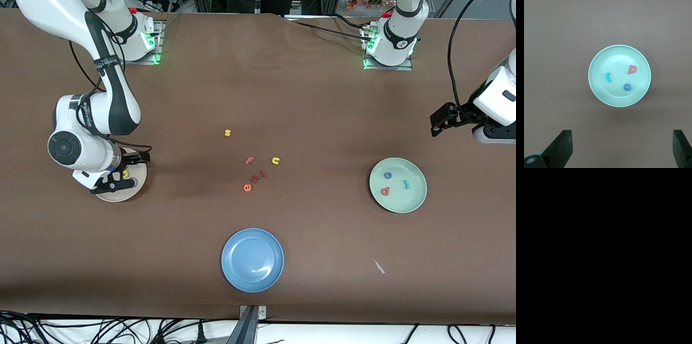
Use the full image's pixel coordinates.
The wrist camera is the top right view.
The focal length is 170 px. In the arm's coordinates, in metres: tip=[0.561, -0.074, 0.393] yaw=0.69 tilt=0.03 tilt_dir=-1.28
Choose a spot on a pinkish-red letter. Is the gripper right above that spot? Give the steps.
Pinkish-red letter: pixel (632, 69)
Where the gripper would land: (632, 74)
Gap right in the image ≈ 0.003 m
Gap up in the image ≈ 0.016 m
Image right, in the arm's axes = (cos(yaw), sin(yaw)) = (cos(0.69), sin(0.69)) = (0.771, 0.637)
Image up, in the arm's axes = (-sin(yaw), cos(yaw)) = (-0.637, 0.771)
Move = gap right × image right + gap up × image up = 0.003 × (0.771, 0.637) + 0.016 × (-0.637, 0.771) = (-0.008, 0.014) m
Target = tip + move = (0.561, -0.074) + (-0.008, 0.014) = (0.553, -0.060) m
Length of the move = √((-0.008)² + 0.014²) = 0.016 m
Lined up (within 0.02 m)? 0.016 < 0.02, so yes
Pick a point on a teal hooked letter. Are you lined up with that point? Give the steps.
Teal hooked letter: pixel (608, 77)
Where the gripper would land: (632, 74)
Gap right in the image ≈ -0.077 m
Gap up in the image ≈ -0.008 m
Image right, in the arm's axes = (cos(yaw), sin(yaw)) = (cos(0.69), sin(0.69)) = (0.771, 0.637)
Image up, in the arm's axes = (-sin(yaw), cos(yaw)) = (-0.637, 0.771)
Move = gap right × image right + gap up × image up = -0.077 × (0.771, 0.637) + (-0.008) × (-0.637, 0.771) = (-0.054, -0.055) m
Target = tip + move = (0.561, -0.074) + (-0.054, -0.055) = (0.507, -0.129) m
Length of the move = √((-0.054)² + (-0.055)²) = 0.077 m
Lined up (within 0.02 m)? 0.077 ≥ 0.02, so no
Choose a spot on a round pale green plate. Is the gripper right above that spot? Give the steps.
Round pale green plate: pixel (595, 89)
Where the gripper would land: (632, 74)
Gap right in the image ≈ -0.117 m
Gap up in the image ≈ -0.044 m
Image right, in the arm's axes = (cos(yaw), sin(yaw)) = (cos(0.69), sin(0.69)) = (0.771, 0.637)
Image up, in the arm's axes = (-sin(yaw), cos(yaw)) = (-0.637, 0.771)
Move = gap right × image right + gap up × image up = -0.117 × (0.771, 0.637) + (-0.044) × (-0.637, 0.771) = (-0.062, -0.108) m
Target = tip + move = (0.561, -0.074) + (-0.062, -0.108) = (0.499, -0.182) m
Length of the move = √((-0.062)² + (-0.108)²) = 0.125 m
Lined up (within 0.02 m)? 0.125 ≥ 0.02, so no
